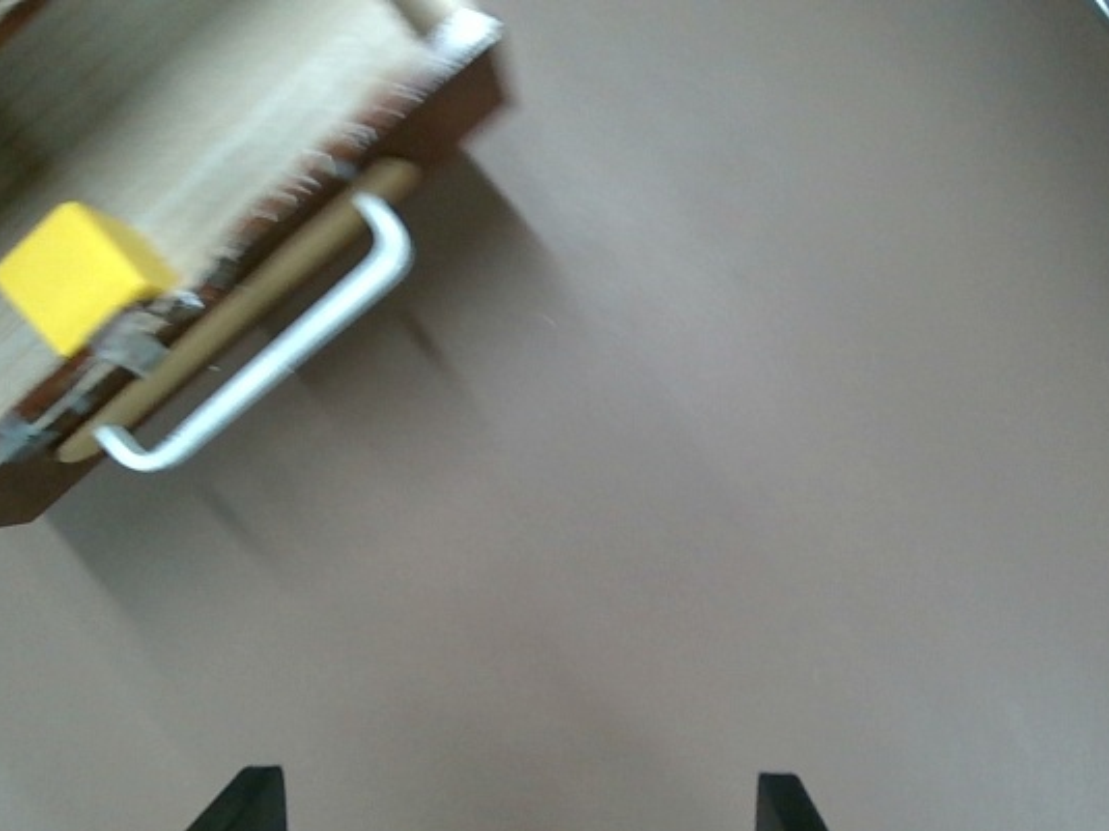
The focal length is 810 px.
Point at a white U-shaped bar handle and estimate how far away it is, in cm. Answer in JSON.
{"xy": [384, 268], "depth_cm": 34.7}
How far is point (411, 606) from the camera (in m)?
0.510
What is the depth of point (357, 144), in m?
0.309
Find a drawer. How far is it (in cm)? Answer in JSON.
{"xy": [247, 129], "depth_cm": 37.7}
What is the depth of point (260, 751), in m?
0.519
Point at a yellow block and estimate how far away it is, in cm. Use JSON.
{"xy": [81, 268], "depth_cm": 33.3}
